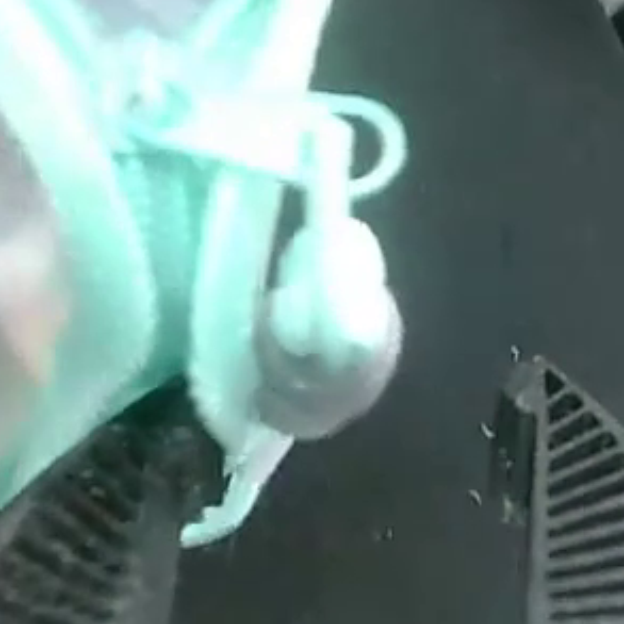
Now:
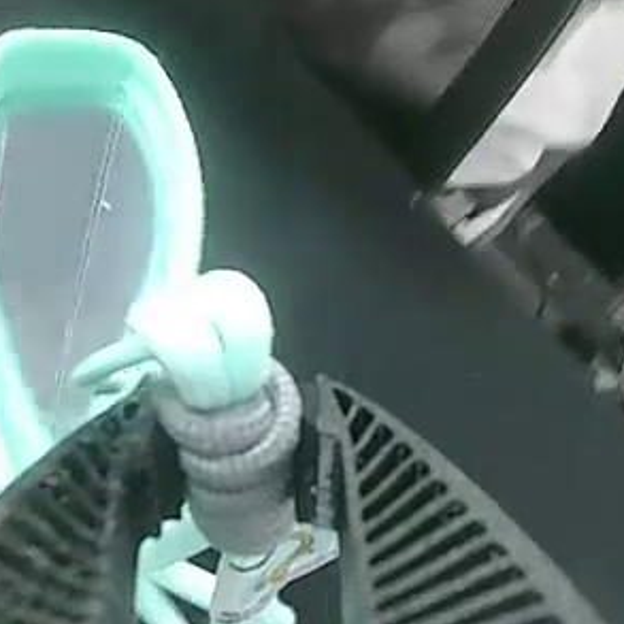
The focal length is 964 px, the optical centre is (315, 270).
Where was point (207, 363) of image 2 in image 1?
moved
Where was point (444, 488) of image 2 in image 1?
on the gripper
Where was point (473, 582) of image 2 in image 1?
on the gripper
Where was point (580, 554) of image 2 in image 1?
out of view
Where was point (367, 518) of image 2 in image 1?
on the gripper
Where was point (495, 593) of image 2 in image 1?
on the gripper
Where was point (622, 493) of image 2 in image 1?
out of view
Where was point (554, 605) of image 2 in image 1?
on the gripper
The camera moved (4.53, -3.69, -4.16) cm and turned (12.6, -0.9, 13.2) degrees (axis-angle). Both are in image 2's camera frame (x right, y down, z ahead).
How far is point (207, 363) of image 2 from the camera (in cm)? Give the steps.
Match in image 1: it moved, so can't triangulate
Depth ≈ 11.5 cm
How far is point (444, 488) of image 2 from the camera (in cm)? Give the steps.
Match in image 1: it moves with the camera, so can't triangulate
Depth ≈ 10.9 cm
